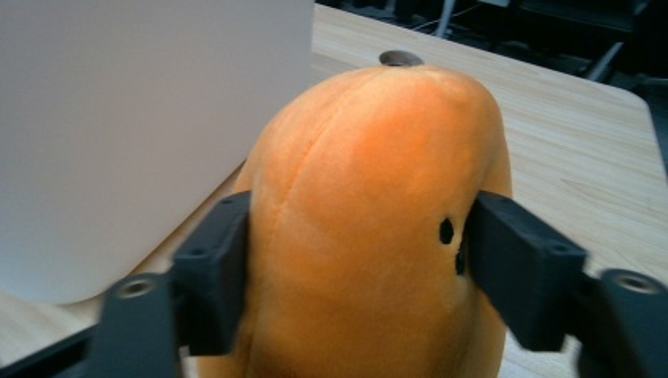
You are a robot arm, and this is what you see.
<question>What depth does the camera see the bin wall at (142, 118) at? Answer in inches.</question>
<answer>5.7in</answer>
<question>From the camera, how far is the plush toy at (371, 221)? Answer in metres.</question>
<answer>0.072m</answer>
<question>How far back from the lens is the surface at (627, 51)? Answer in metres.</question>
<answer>1.377m</answer>
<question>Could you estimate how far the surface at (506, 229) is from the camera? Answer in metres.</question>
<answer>0.072m</answer>
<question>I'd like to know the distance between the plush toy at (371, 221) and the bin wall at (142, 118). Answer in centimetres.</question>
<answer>12.0cm</answer>
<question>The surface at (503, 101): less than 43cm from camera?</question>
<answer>Yes</answer>
